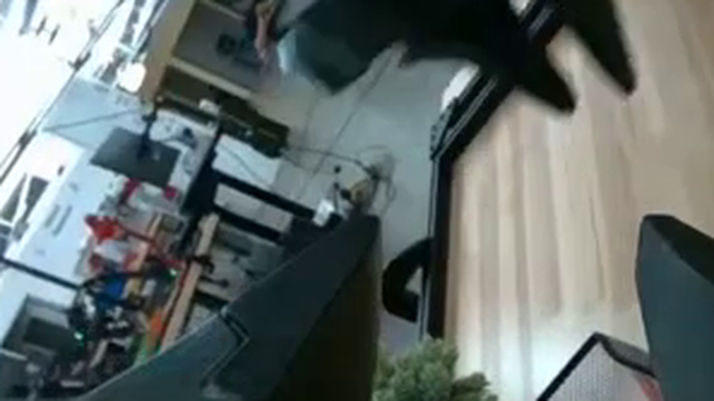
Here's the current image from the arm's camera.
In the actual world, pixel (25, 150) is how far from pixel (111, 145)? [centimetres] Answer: 68.5 centimetres
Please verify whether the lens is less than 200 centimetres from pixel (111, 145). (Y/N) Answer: N
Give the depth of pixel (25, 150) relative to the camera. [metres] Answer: 5.110 metres
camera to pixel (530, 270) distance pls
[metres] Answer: 0.660 metres
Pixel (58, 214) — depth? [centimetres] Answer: 482.0 centimetres
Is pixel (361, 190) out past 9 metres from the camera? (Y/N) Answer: N
